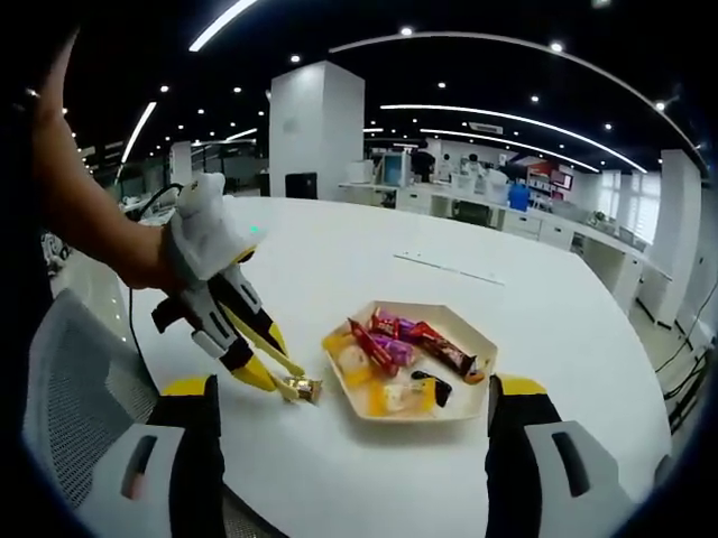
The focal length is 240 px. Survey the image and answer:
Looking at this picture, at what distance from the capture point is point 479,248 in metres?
0.705

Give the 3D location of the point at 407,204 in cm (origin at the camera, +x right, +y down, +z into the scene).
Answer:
(56.6, -73.1, 242.5)

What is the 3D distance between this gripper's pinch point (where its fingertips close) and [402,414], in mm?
109

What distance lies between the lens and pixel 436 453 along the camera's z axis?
0.164 metres

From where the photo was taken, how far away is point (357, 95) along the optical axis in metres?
2.789

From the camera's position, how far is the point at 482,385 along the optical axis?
0.703 feet

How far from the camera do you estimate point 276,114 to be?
2700 mm

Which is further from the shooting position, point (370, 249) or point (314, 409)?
point (370, 249)

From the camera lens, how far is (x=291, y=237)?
74.6 cm

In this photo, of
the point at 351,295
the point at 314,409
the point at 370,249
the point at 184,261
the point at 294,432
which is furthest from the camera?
the point at 370,249

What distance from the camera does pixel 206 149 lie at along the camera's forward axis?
460.3 cm

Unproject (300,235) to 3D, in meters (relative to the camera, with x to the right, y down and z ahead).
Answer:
(-0.181, -0.121, 0.758)

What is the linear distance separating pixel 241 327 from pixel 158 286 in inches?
3.98

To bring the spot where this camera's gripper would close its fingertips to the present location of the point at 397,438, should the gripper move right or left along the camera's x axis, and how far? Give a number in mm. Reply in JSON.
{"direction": "right", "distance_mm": 30}

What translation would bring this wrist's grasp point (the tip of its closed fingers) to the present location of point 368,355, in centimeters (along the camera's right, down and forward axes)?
(0.4, 3.9, 12.8)

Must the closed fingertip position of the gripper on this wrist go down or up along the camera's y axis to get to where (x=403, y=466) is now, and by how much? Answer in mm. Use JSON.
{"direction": "down", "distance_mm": 119}

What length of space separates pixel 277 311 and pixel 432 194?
2.285 m

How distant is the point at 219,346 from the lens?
0.171 meters

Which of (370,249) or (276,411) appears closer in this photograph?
(276,411)

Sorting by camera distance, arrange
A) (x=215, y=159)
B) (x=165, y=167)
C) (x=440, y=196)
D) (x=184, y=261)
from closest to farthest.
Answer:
(x=184, y=261)
(x=440, y=196)
(x=165, y=167)
(x=215, y=159)

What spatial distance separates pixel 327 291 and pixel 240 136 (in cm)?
630.6

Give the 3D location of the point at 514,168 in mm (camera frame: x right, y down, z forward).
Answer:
(3670, -2396, 4150)

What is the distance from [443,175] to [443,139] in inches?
42.92

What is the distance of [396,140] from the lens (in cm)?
528.2

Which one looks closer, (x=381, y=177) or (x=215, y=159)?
(x=381, y=177)

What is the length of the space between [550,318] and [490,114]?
206.53 inches

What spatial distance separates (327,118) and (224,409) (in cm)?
310.8
